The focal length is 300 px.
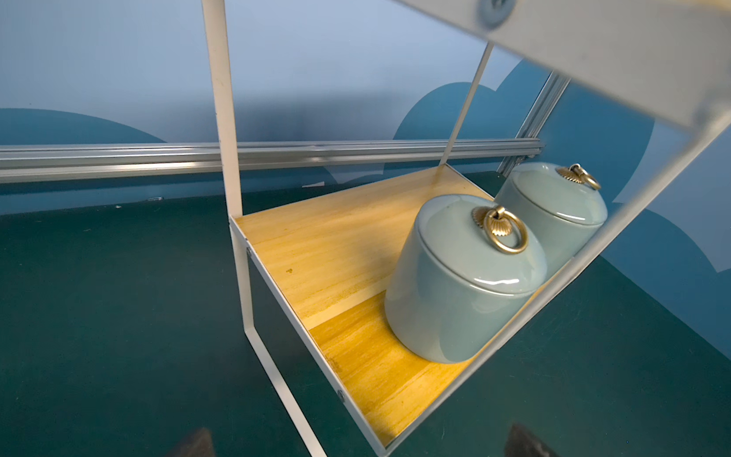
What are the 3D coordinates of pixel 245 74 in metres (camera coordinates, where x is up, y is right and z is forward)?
(0.205, -0.175, 0.448)

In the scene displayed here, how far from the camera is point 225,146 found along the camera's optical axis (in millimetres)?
204

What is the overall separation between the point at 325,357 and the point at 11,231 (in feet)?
1.51

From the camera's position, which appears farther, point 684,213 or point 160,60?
point 684,213

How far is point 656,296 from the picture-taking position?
24.91 inches

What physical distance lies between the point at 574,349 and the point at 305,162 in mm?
498

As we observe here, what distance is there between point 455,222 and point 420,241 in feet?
0.07

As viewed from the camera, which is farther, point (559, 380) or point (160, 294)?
point (559, 380)

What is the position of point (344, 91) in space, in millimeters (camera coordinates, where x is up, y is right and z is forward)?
(217, -38, 533)

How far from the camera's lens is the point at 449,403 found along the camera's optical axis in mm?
333

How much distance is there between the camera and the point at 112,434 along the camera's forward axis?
9.42 inches

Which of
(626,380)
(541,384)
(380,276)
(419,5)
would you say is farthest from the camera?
(626,380)

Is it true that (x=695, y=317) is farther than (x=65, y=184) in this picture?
Yes

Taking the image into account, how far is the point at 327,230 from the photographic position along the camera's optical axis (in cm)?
25.8

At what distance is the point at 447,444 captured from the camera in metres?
0.30

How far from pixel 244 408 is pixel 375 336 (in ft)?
0.60

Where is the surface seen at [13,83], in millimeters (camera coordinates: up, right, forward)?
(152, -396, 341)

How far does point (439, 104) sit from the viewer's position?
25.53 inches

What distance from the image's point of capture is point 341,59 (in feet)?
1.64

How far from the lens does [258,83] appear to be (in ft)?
1.52

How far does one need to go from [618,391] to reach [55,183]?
31.85 inches

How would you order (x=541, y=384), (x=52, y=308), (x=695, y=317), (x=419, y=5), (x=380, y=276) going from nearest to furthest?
(x=419, y=5), (x=380, y=276), (x=52, y=308), (x=541, y=384), (x=695, y=317)

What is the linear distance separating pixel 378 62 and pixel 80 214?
1.637ft
